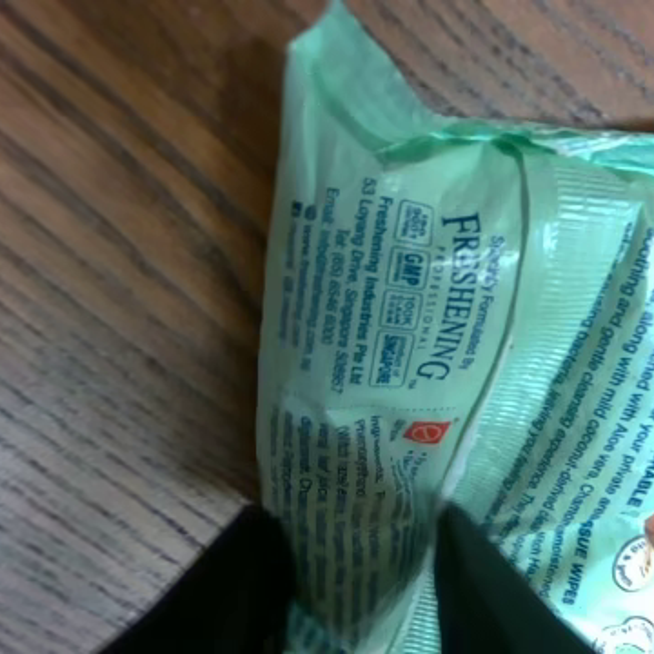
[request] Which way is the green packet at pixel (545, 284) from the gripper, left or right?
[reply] Going by the photo, right.
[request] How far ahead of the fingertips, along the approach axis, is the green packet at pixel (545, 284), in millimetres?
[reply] Looks like 7 millimetres.
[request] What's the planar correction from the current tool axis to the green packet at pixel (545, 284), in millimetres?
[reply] Move the gripper 28 millimetres to the right and 41 millimetres up.
